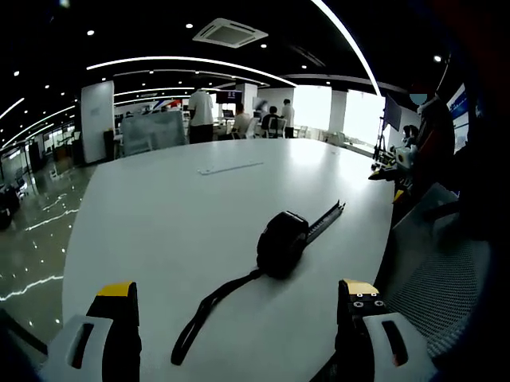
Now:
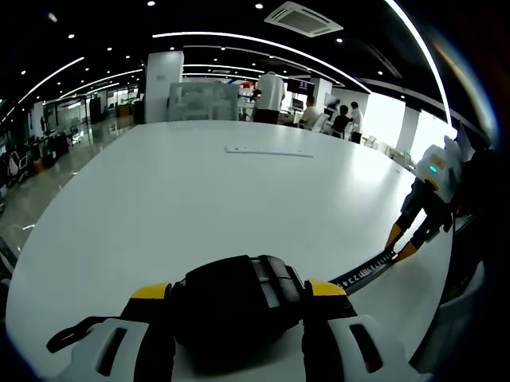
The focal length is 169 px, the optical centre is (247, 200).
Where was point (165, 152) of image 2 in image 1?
[156, 184]
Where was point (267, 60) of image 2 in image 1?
[193, 76]
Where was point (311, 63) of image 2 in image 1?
[236, 71]
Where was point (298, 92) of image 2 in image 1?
[226, 102]
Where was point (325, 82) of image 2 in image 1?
[250, 86]
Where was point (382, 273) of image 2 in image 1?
[337, 217]
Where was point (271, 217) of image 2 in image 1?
[264, 207]
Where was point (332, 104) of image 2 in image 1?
[259, 106]
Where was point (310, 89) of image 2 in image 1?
[238, 97]
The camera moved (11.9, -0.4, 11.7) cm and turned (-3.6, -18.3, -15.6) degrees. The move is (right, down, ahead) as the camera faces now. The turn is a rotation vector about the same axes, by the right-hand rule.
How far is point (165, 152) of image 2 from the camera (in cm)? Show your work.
Match in image 1: (156, 184)
Lens distortion: too large to triangulate
Estimated depth ≈ 38.9 cm
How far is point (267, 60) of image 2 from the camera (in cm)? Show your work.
Match in image 1: (193, 76)
Lens distortion: too large to triangulate
Estimated depth ≈ 463.2 cm
